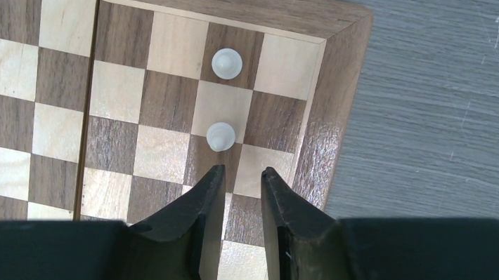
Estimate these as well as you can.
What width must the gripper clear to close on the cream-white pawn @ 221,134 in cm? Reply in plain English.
I'd put it at 1.6 cm.
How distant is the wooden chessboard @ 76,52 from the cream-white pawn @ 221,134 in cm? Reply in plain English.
That's roughly 9.0 cm.
